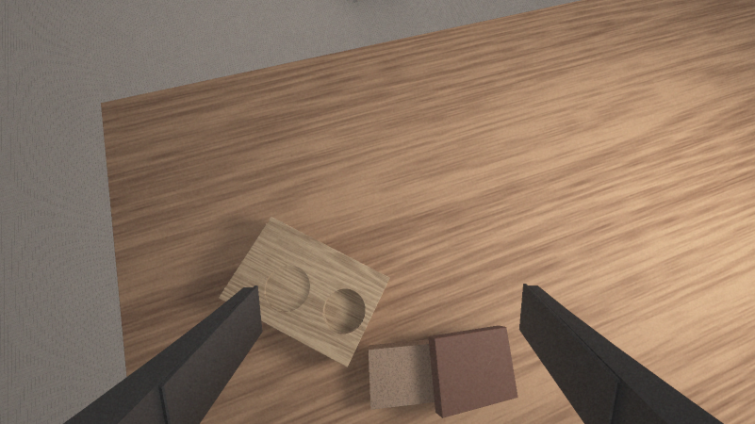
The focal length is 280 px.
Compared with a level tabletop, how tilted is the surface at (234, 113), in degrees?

0

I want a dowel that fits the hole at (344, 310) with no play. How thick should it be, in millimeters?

44

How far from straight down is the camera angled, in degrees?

13

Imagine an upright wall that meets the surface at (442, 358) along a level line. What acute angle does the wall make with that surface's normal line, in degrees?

15

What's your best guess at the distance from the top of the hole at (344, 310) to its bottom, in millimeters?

14

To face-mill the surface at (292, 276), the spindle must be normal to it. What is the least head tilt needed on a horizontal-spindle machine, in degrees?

90

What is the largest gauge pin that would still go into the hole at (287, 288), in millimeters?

47

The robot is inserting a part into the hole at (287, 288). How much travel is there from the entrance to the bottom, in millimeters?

3

